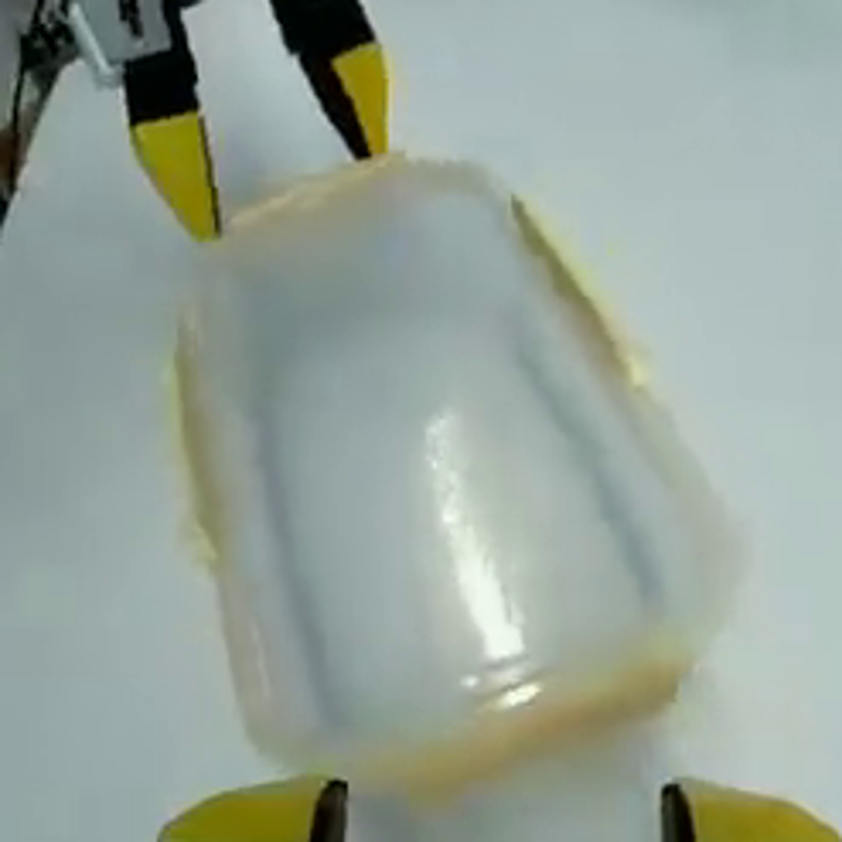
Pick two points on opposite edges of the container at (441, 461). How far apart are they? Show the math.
Real span ≈ 16.7 cm
Edges: (203, 551), (647, 386)
Span in the image = √((647 - 203)² + (551 - 386)²) = 474 px
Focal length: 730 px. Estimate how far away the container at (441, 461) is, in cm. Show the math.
Distance = focal length · real span / span in the image = 730 · 16.7 / 474 = 25.7 cm
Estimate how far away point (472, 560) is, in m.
0.226
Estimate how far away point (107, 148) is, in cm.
41.3
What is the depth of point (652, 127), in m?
0.336
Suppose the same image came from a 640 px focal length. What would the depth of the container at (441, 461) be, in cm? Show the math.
Distance = focal length · real span / span in the image = 640 · 16.7 / 474 = 22.5 cm
